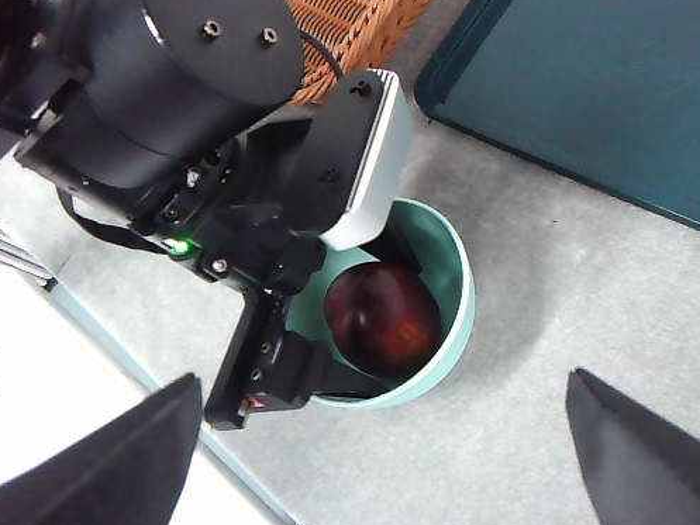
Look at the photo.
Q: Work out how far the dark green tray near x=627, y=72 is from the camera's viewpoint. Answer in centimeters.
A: 37.2 cm
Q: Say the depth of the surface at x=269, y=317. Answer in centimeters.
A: 28.5 cm
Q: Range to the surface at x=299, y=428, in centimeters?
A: 38.9 cm
